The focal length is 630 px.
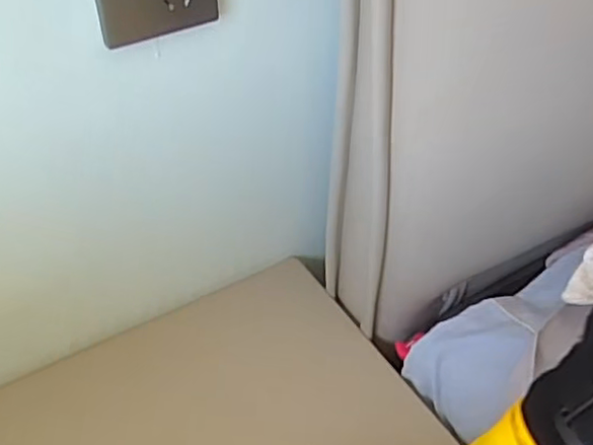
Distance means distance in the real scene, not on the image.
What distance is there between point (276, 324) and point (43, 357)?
23.7 cm

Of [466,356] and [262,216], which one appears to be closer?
[466,356]

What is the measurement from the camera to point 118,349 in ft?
2.01

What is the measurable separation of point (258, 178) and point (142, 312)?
17.8 cm

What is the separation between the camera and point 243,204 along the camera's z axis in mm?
621

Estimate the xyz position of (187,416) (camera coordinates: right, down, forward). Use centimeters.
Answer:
(-11.7, 20.4, 64.2)

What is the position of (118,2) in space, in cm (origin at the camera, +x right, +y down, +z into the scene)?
(-11.9, -14.5, 40.6)

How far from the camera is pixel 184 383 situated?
0.64 m

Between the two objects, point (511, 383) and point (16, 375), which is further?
point (16, 375)

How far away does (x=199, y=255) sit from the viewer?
2.044 ft

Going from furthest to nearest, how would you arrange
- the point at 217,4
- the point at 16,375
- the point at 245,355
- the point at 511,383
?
the point at 245,355, the point at 16,375, the point at 511,383, the point at 217,4

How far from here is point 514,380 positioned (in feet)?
1.66

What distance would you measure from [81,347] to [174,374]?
0.10 meters

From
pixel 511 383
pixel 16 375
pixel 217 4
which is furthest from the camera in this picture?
pixel 16 375

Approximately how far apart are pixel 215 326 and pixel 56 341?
16.0cm

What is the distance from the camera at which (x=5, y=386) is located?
56.7 cm

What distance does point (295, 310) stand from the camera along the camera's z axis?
655 millimetres

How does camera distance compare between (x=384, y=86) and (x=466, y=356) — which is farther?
(x=384, y=86)

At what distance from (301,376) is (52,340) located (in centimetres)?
25.8

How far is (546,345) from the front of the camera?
51.2 cm

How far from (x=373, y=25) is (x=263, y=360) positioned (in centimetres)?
34.7

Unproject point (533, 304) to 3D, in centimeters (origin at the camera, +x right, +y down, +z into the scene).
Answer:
(20.3, 7.3, 57.1)

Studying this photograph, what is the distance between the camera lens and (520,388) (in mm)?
502
